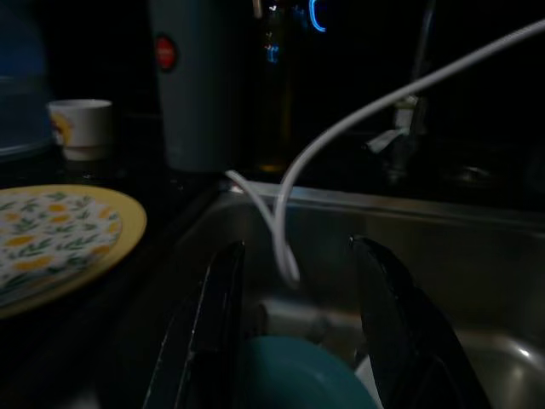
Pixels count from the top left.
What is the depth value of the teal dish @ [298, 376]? 0.443 m.
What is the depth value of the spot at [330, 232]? 0.511 m.
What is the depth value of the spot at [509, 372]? 0.479 m.
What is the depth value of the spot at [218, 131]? 0.493 m.
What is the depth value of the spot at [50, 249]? 0.289 m.
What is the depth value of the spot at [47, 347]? 0.218 m.
